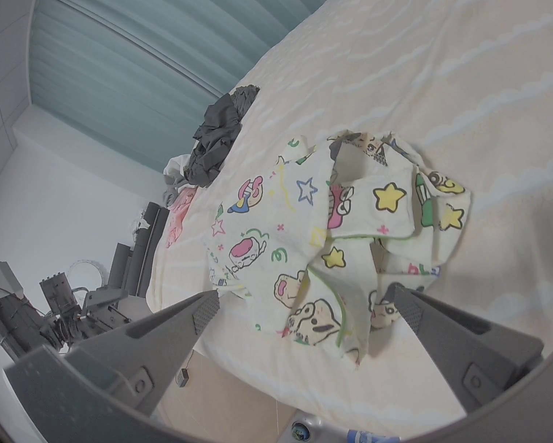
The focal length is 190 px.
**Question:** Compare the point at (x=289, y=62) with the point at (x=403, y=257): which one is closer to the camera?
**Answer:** the point at (x=403, y=257)

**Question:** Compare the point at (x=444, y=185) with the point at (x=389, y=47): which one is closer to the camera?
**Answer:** the point at (x=444, y=185)

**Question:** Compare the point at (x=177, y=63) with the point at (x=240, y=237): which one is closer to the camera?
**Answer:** the point at (x=240, y=237)

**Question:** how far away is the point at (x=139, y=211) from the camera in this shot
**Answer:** approximately 2.304 m

